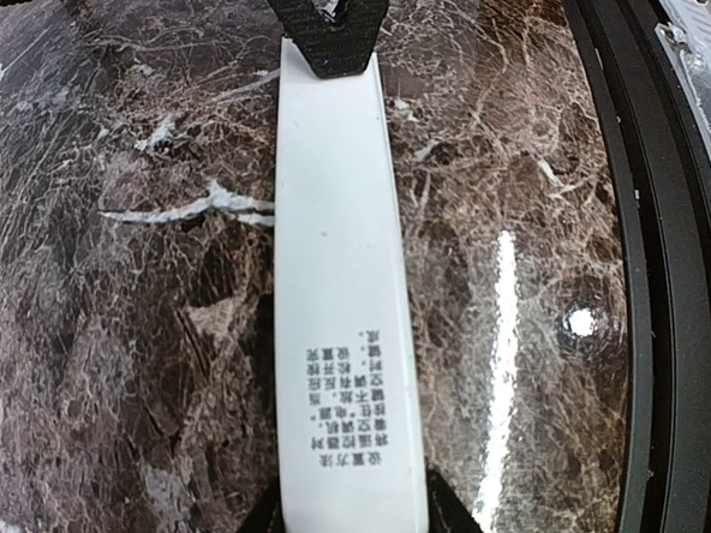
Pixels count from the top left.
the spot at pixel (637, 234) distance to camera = 118 millimetres.
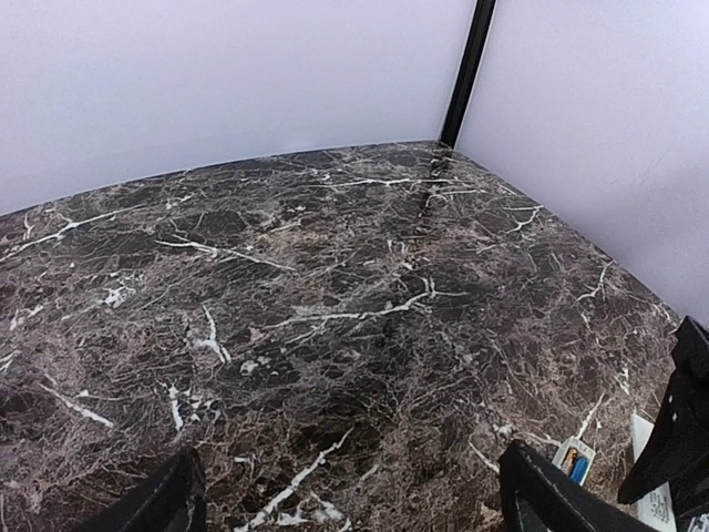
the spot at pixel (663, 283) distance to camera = 535 millimetres.
